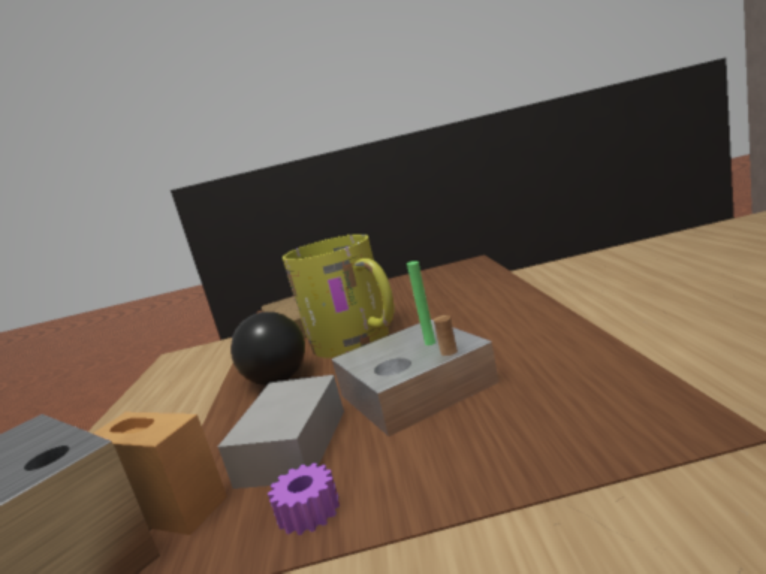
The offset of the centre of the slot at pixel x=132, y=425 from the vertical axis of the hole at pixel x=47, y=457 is 0.05 meters.
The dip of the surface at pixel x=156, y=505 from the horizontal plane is 90 degrees.
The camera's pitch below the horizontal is 15 degrees.
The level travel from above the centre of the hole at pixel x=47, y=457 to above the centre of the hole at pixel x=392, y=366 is 0.20 meters.
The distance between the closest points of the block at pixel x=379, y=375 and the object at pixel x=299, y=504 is 0.06 meters.
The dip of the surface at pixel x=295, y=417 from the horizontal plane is 0 degrees.
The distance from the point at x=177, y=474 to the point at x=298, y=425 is 0.07 meters.
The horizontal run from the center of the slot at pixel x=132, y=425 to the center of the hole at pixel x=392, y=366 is 0.17 meters.
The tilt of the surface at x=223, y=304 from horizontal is 90 degrees.
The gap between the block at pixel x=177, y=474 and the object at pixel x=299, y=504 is 0.05 meters.
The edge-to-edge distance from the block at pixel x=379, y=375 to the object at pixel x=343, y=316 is 0.04 meters.
